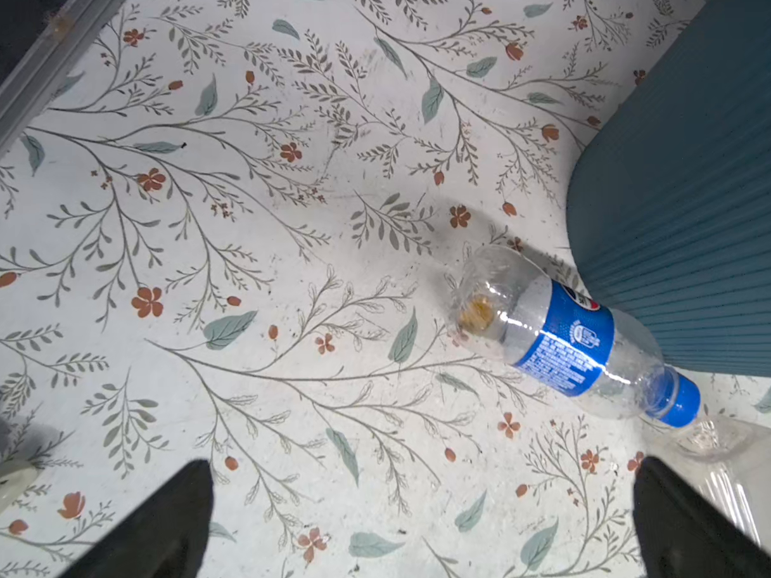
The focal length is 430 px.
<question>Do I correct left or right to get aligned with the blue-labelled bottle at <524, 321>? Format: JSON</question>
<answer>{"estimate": "right"}</answer>
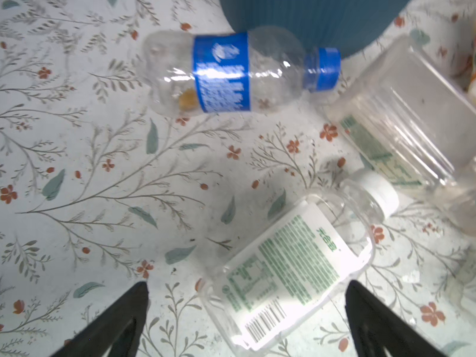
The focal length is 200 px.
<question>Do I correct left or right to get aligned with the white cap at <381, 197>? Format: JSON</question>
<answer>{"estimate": "right"}</answer>
